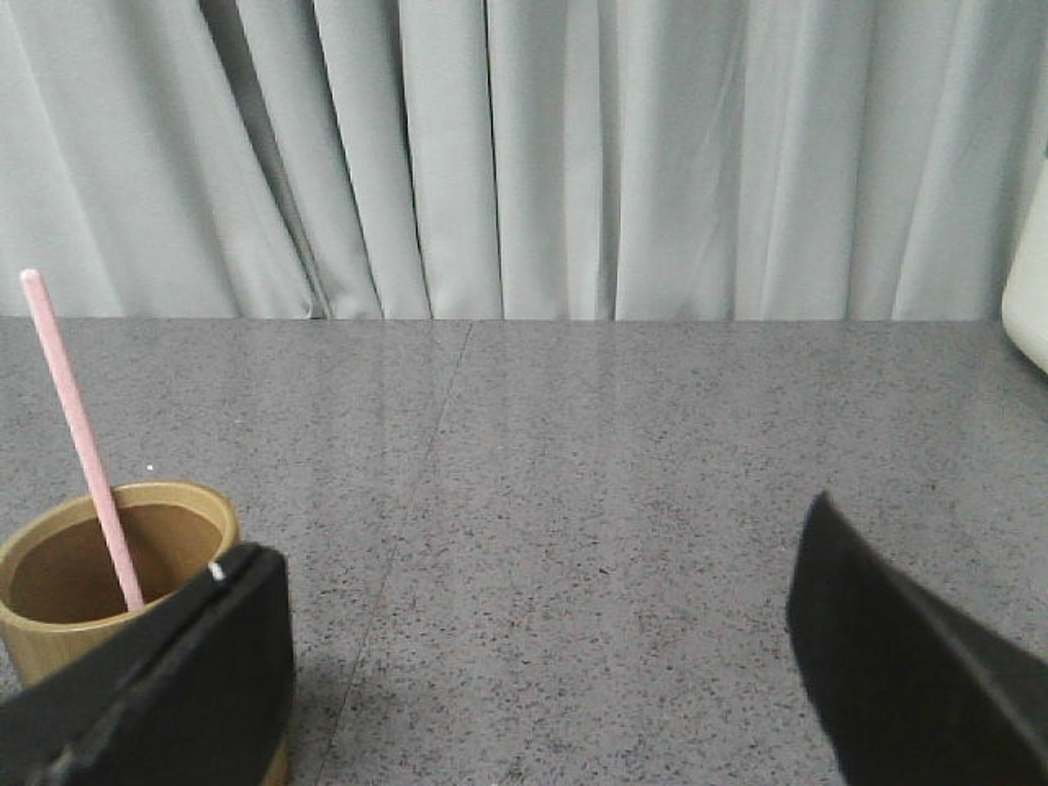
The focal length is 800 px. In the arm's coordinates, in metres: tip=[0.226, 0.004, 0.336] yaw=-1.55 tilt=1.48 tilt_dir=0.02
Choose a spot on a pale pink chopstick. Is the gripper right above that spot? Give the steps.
Pale pink chopstick: pixel (35, 287)
Going straight down, the gripper lands: below the image
Error right in the image ≈ -0.183 m
Error up in the image ≈ 0.192 m
Image right, in the arm's axes = (cos(yaw), sin(yaw)) = (cos(-1.55), sin(-1.55)) = (0.021, -1.000)
Image up, in the arm's axes = (-sin(yaw), cos(yaw)) = (1.000, 0.021)
Move = error right * image right + error up * image up = -0.183 * (0.021, -1.000) + 0.192 * (1.000, 0.021) = (0.188, 0.187) m
Goal = tip + move = (0.226, 0.004) + (0.188, 0.187) = (0.414, 0.191) m
Length of the move = sqrt(0.188^2 + 0.187^2) = 0.265 m
Lined up (within 0.02 m)? 0.265 >= 0.02, so no
